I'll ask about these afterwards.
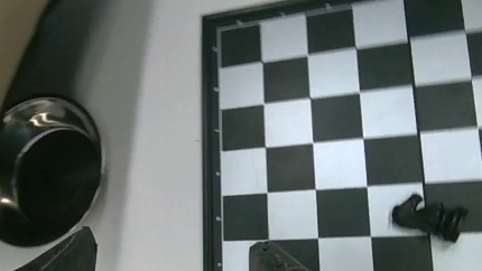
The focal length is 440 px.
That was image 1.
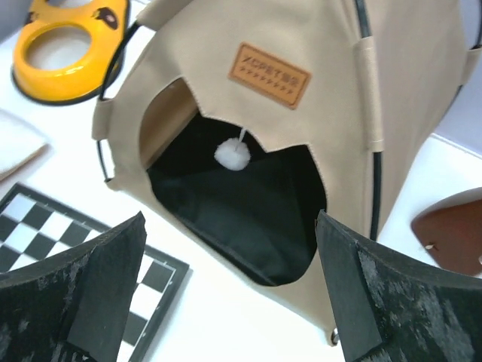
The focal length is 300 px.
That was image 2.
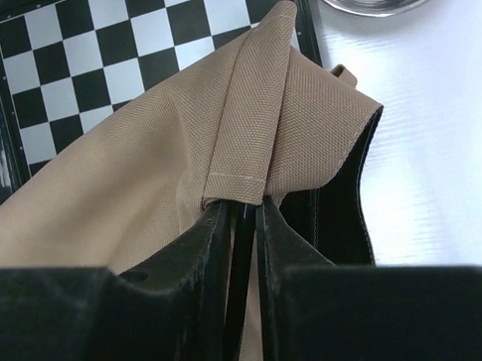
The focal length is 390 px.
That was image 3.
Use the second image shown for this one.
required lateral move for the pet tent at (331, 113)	right
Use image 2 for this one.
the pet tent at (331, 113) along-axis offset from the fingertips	10 cm
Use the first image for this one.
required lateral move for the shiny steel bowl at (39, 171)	left
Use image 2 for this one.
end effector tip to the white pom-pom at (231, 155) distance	22 cm
